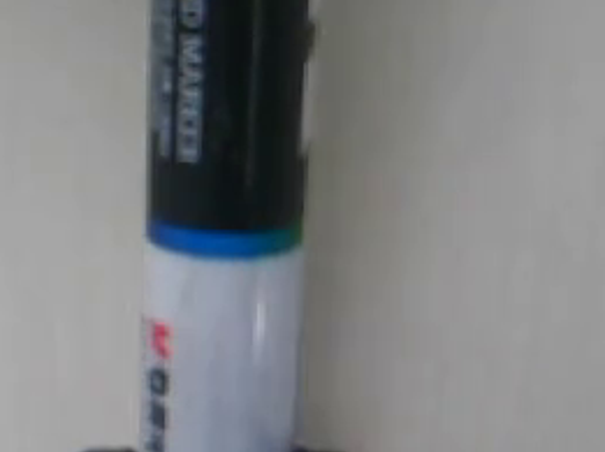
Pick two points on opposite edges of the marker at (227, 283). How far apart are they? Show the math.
Actual span ≈ 1.4 cm
Opposite edges: (147, 279), (299, 288)
Span in pixels = sqrt((299 - 147)^2 + (288 - 279)^2) = 152 px
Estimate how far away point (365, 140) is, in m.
0.12
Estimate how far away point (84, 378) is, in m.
0.14
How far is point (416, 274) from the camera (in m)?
0.12
